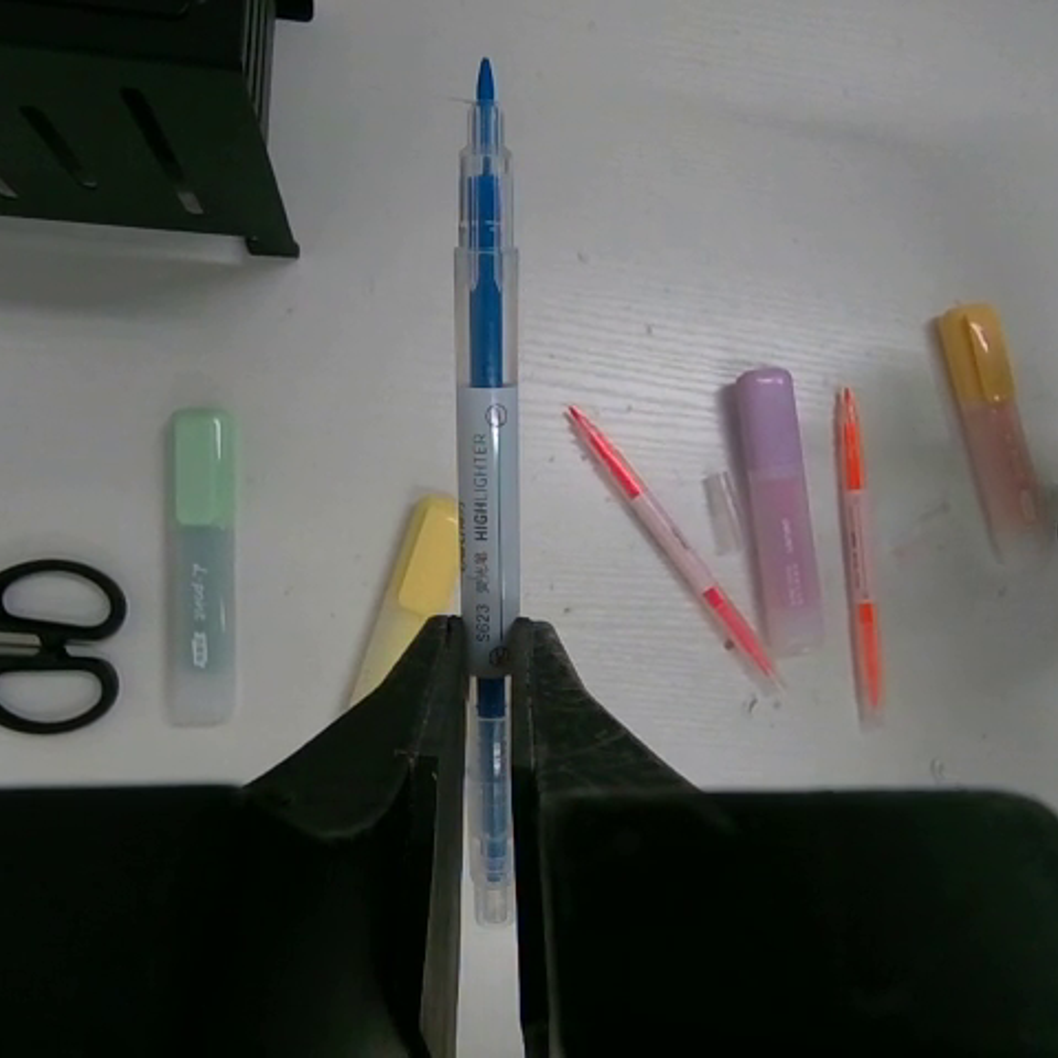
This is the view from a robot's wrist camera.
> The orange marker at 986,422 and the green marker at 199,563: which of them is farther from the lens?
My answer is the orange marker.
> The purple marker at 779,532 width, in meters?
Roughly 0.023 m.
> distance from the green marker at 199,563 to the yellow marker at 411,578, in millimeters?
Somewhere around 79 mm.
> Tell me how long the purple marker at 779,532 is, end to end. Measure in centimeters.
11.9 cm or so.
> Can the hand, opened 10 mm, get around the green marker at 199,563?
No.
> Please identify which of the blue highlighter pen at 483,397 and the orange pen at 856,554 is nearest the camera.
The blue highlighter pen is in front.
